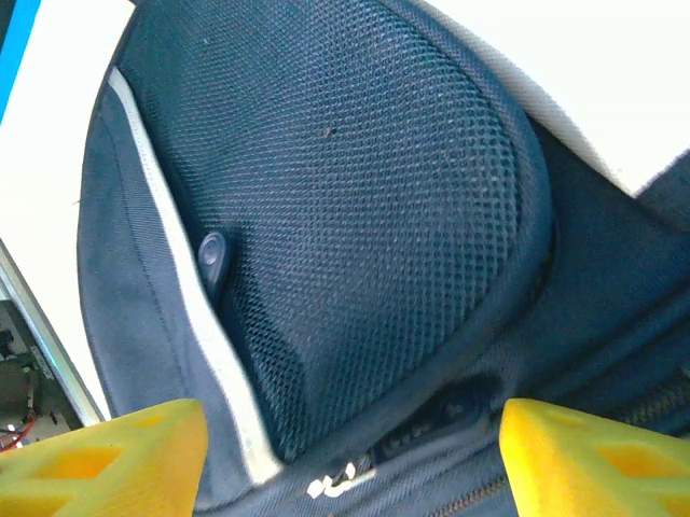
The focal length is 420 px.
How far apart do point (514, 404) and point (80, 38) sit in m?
0.476

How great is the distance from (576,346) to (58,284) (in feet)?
1.501

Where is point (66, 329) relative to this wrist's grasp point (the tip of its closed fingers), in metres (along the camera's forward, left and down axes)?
(0.307, 0.270, 0.029)

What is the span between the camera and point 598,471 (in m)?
0.061

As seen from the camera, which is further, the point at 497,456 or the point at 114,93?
the point at 114,93

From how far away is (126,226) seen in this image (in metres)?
0.176

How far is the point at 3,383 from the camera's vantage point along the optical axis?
1.263 ft

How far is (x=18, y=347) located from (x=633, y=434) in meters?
0.536

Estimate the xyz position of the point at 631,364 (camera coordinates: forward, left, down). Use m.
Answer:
(0.086, -0.058, 0.021)

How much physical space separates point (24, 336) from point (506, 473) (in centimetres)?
50.2

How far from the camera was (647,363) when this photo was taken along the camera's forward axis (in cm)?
8.5

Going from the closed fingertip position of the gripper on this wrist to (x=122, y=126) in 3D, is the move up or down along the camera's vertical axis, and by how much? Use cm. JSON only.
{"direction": "up", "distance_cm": 9.7}

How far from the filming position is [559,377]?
91 mm

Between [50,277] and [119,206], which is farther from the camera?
[50,277]

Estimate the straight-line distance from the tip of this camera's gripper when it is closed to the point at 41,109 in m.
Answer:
0.493

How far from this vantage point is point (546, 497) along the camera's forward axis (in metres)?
0.073

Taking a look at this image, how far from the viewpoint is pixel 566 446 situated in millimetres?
68

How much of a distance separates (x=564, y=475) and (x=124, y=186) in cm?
18.6

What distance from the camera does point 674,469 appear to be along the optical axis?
0.062 metres

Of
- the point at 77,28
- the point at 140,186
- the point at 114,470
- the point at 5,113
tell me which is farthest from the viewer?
the point at 5,113

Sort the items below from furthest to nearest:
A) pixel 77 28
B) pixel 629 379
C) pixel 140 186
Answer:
pixel 77 28 > pixel 140 186 > pixel 629 379

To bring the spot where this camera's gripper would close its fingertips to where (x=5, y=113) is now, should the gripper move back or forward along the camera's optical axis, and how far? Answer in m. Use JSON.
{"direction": "forward", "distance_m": 0.372}

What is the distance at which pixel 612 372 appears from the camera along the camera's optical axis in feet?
0.287

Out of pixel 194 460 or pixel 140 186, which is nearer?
pixel 194 460

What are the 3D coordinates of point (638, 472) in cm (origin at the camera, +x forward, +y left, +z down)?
(6.7, -4.7, 3.4)

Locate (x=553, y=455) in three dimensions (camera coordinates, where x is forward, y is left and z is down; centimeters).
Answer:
(7.0, -3.5, 3.2)
